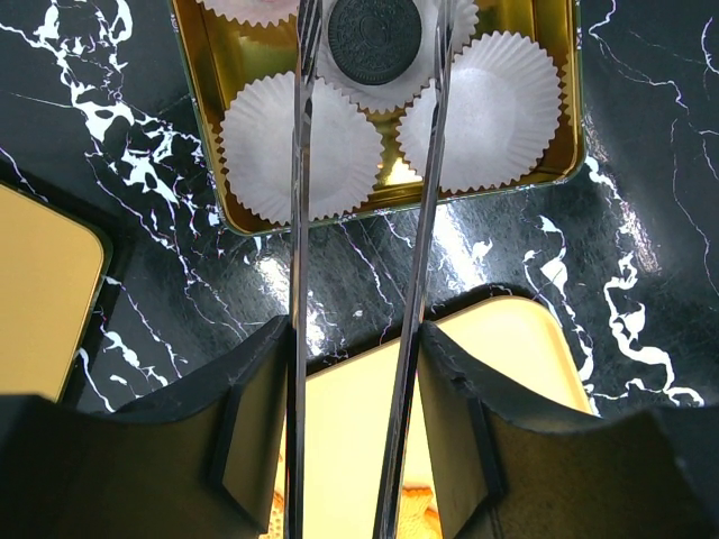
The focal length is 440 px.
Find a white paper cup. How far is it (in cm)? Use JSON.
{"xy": [502, 115], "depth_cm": 23.2}
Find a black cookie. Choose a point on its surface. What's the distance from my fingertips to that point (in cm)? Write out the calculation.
Where the fingertips would meet: pixel (355, 330), depth ≈ 14.9 cm
Black cookie: pixel (373, 34), depth ≈ 21.4 cm
Forward = object depth − fingertip depth = 21.4 − 14.9 = 6.5 cm
Right of the fingertips ≈ 0.8 cm
Down from the fingertips ≈ -13.7 cm
Straight-line distance = √(forward² + right² + down²) = √(6.5² + 0.8² + (-13.7)²) = 15.2 cm
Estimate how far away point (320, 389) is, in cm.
28.5
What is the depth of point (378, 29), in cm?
21.4
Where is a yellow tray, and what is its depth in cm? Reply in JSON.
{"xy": [228, 53], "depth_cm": 22.7}
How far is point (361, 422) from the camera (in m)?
0.29
